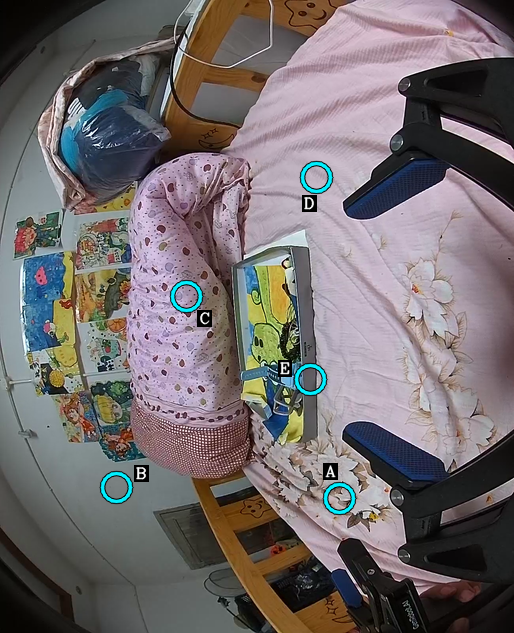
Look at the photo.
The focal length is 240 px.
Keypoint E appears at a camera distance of 15 in.
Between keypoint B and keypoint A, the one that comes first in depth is keypoint A.
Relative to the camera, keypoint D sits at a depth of 12 in.
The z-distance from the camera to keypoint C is 20 in.
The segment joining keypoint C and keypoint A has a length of 21 in.
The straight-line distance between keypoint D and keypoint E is 13 in.
